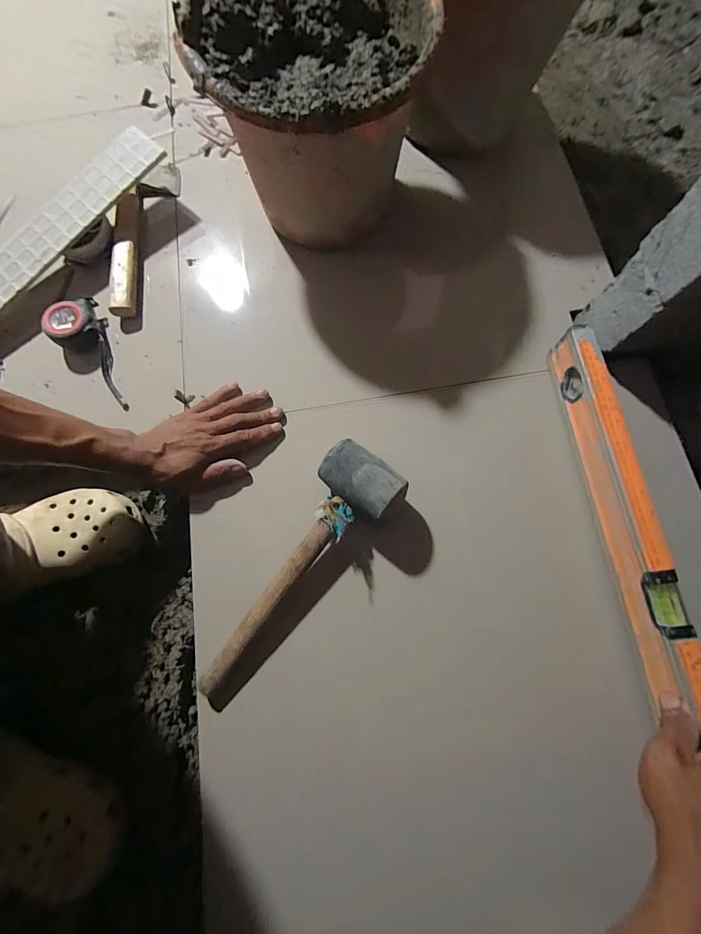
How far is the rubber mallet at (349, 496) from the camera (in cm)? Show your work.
Edges: (403, 478), (198, 691)
Real size ≈ 32.9 cm
Size in the image = sqrt((403 - 198)^2 + (691 - 478)^2) = 296 px
Focal length ≈ 350 px
Depth = focal length * real size / size in the image = 350 * 32.9 / 296 = 38.9 cm
